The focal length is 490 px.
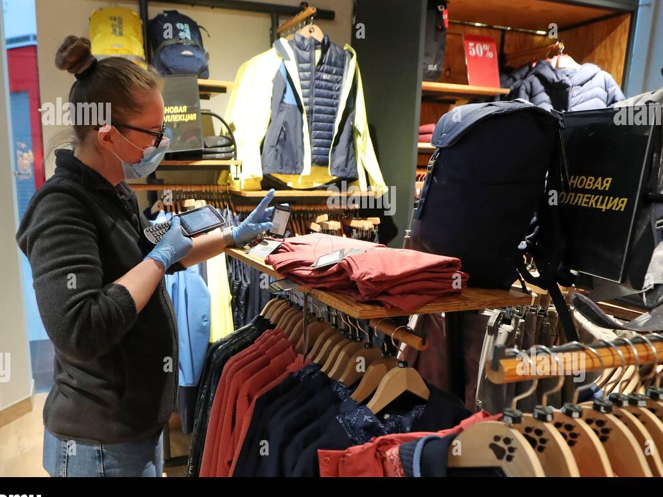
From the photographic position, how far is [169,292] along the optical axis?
250 cm

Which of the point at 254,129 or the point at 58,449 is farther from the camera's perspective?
the point at 254,129

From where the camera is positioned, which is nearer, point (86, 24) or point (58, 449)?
point (58, 449)

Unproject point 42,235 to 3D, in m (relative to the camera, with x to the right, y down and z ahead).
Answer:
(-0.61, -0.03, 1.08)

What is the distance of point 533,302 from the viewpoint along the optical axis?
4.60 feet

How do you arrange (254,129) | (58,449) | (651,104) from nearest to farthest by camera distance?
1. (651,104)
2. (58,449)
3. (254,129)

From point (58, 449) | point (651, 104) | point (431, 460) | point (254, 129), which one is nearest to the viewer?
point (431, 460)

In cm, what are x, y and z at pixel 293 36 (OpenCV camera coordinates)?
(-22, -124, 284)

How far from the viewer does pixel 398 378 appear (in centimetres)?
116

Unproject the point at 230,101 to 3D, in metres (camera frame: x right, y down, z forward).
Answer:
(-0.60, -0.87, 2.93)

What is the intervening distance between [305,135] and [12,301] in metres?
1.88

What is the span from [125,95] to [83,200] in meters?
0.29

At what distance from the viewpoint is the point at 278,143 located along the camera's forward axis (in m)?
2.81

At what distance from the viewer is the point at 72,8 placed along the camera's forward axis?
9.26 feet

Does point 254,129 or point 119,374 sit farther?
point 254,129

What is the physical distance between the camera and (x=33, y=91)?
295 centimetres

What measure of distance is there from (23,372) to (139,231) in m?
2.13

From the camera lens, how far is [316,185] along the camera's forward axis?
9.75 ft

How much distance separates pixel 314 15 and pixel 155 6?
963 millimetres

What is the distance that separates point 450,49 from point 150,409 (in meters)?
2.96

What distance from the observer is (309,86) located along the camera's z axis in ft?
9.30

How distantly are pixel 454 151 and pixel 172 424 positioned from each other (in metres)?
2.44

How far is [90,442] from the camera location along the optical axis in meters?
1.26
